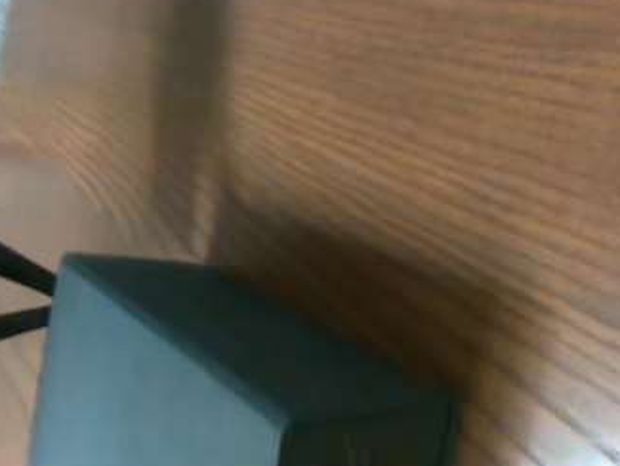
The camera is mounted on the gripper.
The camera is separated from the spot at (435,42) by 25 cm.
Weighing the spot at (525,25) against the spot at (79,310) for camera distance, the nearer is the spot at (525,25).
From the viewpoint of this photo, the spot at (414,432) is 21 cm away.
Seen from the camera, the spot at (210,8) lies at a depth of 40 cm.
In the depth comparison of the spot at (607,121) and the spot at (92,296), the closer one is the spot at (607,121).
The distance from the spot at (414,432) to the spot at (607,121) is 12 cm.
